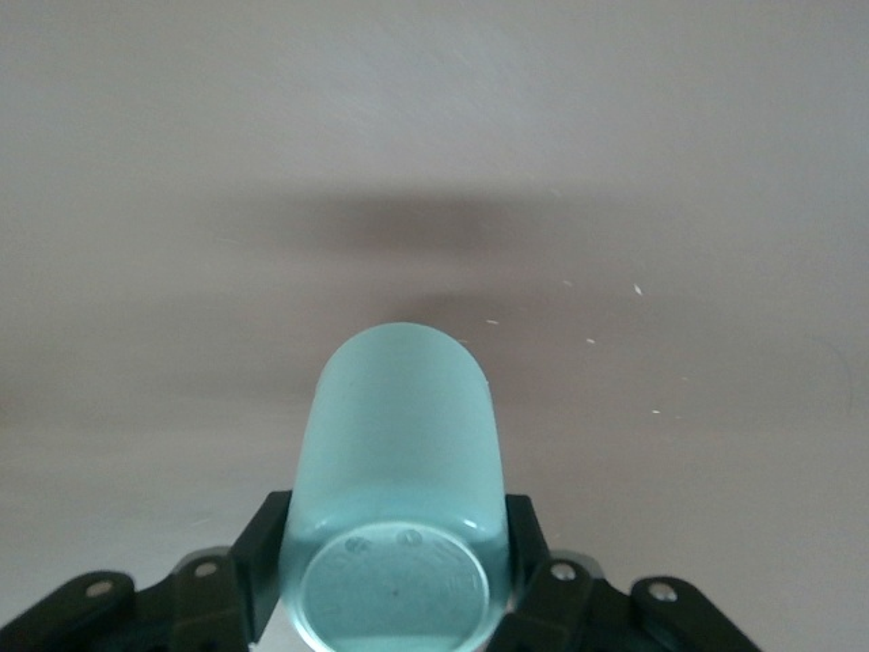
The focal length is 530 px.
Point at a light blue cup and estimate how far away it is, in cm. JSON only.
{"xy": [397, 549], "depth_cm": 12.3}
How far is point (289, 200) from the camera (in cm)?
26.7
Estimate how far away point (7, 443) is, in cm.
31.0
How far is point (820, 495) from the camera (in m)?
0.334
